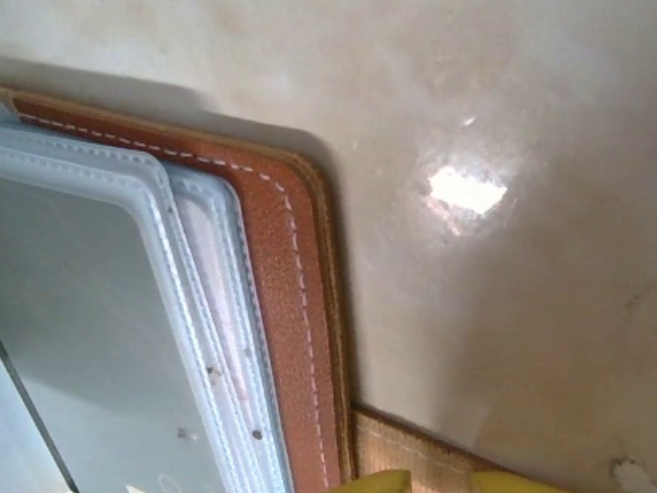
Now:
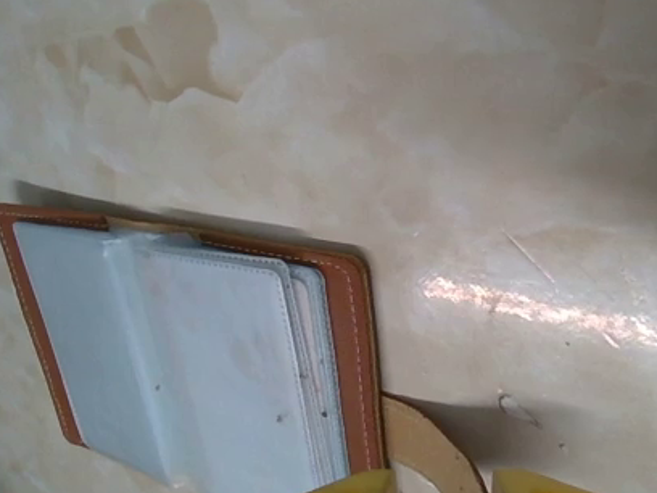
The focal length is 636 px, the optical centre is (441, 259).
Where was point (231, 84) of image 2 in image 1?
out of view
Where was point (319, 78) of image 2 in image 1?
out of view
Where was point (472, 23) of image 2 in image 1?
out of view
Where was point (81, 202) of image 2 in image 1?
out of view
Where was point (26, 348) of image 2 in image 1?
out of view
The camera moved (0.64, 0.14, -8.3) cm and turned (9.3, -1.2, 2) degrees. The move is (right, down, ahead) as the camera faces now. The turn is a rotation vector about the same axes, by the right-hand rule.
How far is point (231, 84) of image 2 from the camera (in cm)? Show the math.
Match in image 1: out of view, so can't triangulate
Estimated depth ≈ 16.1 cm
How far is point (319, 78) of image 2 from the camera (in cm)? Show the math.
Match in image 1: out of view, so can't triangulate
Estimated depth ≈ 14.7 cm
